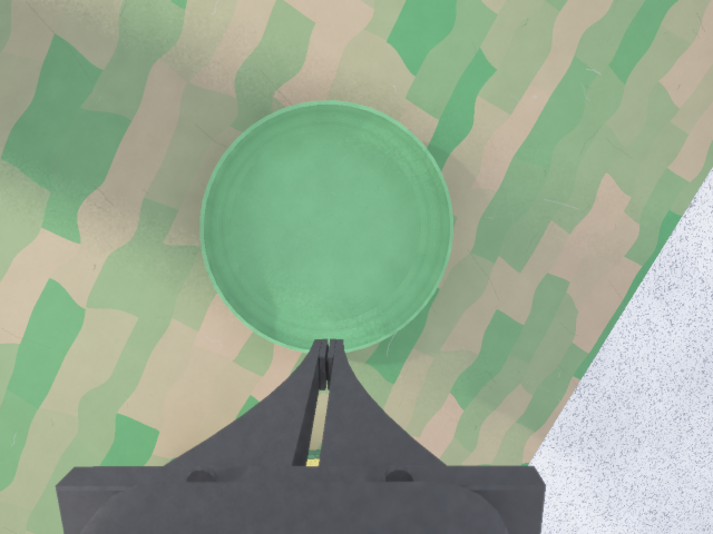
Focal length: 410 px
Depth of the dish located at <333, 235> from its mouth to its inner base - 0.014 m
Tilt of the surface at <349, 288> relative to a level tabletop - 0°
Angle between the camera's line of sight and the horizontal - 74°
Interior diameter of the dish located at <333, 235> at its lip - 0.100 m
